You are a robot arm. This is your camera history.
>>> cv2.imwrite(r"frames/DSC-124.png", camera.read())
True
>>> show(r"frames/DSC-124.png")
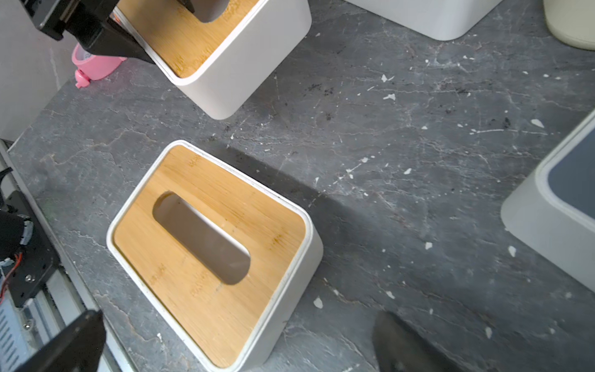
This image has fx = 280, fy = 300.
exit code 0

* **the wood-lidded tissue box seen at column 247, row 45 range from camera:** 19.7 cm.
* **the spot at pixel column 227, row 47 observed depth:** 18.5 cm.
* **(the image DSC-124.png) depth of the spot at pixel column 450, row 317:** 22.9 cm.
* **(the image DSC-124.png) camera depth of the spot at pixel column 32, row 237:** 33.6 cm.
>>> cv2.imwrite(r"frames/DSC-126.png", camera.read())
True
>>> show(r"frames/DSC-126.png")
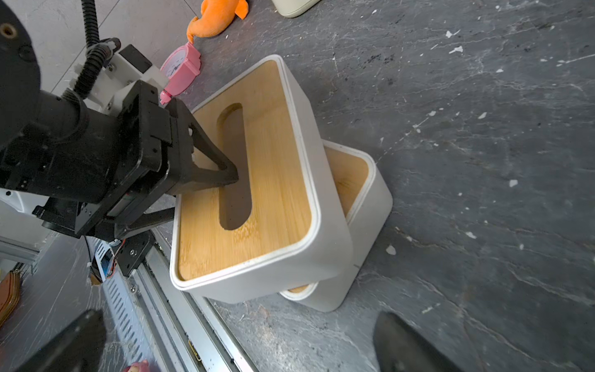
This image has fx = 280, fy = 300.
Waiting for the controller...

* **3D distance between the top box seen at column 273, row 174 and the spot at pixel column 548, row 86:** 23.2 cm.
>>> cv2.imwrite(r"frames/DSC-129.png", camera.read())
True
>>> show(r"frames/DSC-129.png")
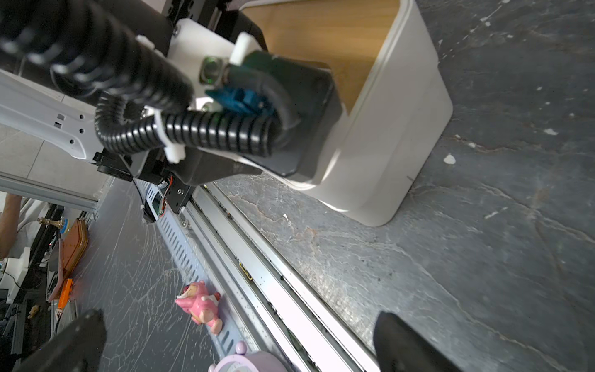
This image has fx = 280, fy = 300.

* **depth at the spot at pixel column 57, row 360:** 6.5 cm.
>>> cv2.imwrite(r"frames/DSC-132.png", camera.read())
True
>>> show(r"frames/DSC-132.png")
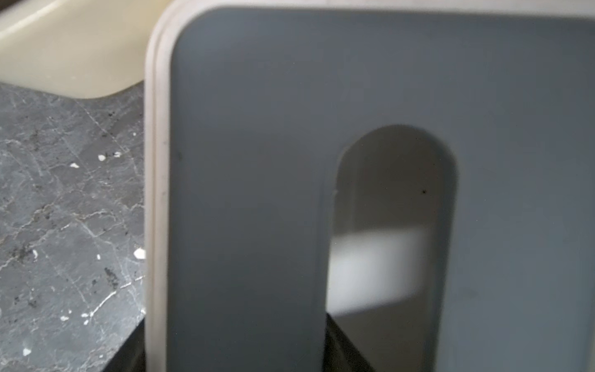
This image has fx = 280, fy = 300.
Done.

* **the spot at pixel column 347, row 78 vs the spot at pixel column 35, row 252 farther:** The spot at pixel column 35, row 252.
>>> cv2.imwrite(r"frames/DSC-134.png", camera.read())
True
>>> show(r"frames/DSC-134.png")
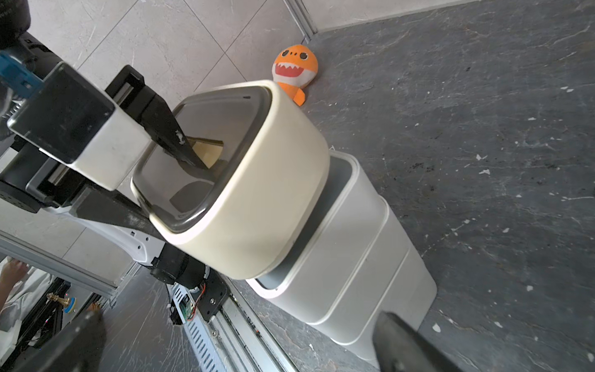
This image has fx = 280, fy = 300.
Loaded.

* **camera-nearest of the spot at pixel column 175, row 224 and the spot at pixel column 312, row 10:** The spot at pixel column 175, row 224.
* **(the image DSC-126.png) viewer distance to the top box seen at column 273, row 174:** 19.4 cm.
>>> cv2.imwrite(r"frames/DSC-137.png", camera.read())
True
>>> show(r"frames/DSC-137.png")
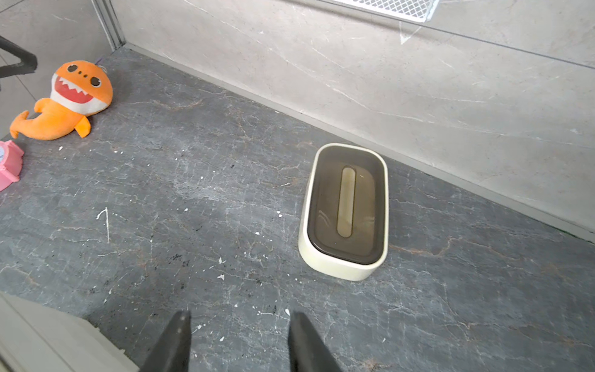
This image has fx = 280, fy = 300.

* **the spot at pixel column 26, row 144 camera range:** 50.9 cm.
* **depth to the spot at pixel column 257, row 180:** 53.6 cm.
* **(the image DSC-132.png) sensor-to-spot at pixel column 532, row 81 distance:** 7.9 cm.
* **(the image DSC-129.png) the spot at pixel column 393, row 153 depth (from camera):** 21.1 cm.
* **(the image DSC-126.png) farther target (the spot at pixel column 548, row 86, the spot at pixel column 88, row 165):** The spot at pixel column 548, row 86.
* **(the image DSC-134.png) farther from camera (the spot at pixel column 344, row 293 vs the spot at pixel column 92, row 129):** The spot at pixel column 344, row 293.
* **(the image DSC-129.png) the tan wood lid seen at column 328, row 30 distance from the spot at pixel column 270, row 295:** 23.6 cm.
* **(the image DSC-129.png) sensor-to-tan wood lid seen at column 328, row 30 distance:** 18.7 cm.
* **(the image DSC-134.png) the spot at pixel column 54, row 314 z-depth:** 94.2 cm.
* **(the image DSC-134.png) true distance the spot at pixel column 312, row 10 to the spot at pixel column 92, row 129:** 95.3 cm.
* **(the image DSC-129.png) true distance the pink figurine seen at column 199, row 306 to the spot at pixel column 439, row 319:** 22.7 cm.
